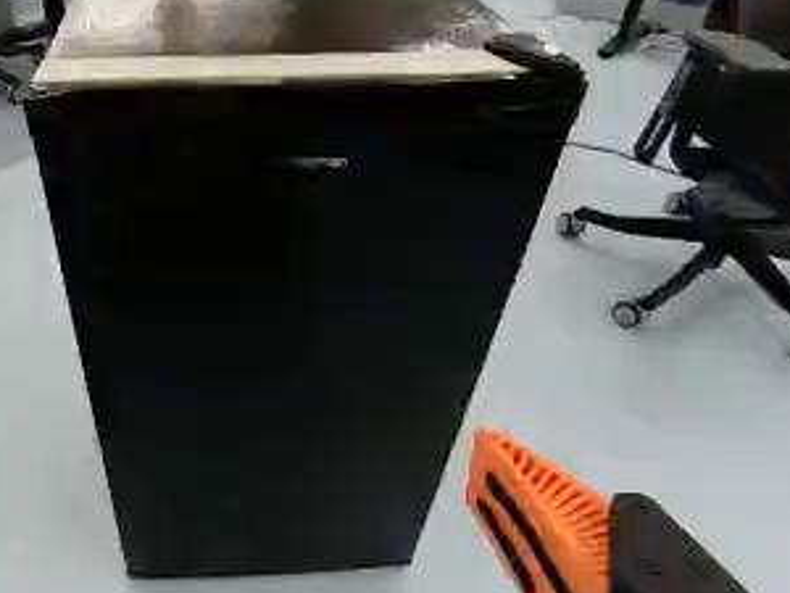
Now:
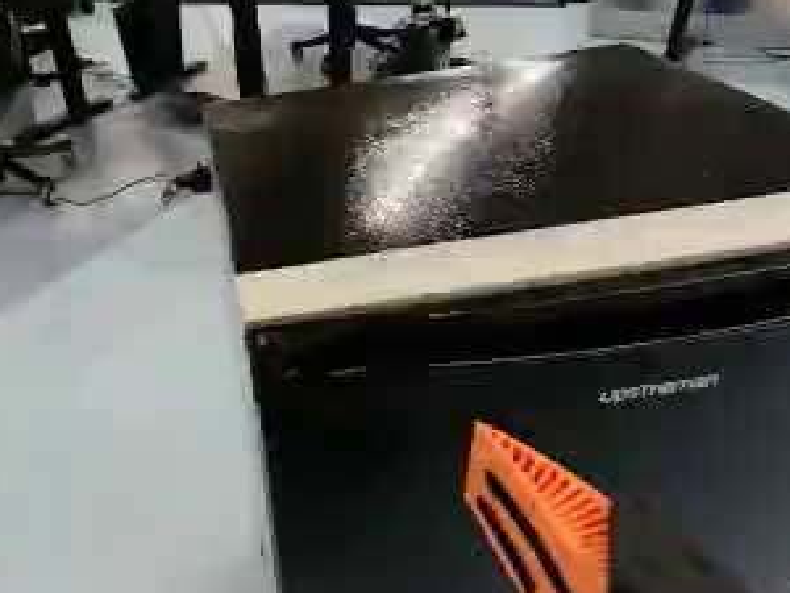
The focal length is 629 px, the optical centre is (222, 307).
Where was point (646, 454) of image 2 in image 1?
[316, 222]
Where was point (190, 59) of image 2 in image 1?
out of view
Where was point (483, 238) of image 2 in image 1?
[219, 55]
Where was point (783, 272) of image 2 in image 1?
[395, 89]
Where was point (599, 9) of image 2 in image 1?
out of view
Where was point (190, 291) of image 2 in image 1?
hidden
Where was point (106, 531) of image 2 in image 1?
[13, 366]
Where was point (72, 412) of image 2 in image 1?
[1, 275]
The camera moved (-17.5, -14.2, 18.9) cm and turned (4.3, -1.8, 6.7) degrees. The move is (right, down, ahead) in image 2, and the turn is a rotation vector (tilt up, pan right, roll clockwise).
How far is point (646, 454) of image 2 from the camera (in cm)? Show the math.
In image 1: (316, 222)
Lens distortion: small
Without the rotation = (316, 222) rotated by (-4.3, 1.8, -6.7) degrees = (328, 258)
Parallax in x = 328 - 646 = -318 px
Pixels from centre = 328 - 222 = 106 px
Depth = (focal length * move right - pixels from centre * move ahead) / parallax = (629 * (-17.5) - 106 * 18.9) / (-318) = (-11007.5 - 2003.4) / (-318) = -13010.9 / (-318) = 40.9 cm
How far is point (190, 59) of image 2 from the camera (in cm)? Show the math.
In image 1: out of view, so can't triangulate
Depth by eye: about 379.4 cm
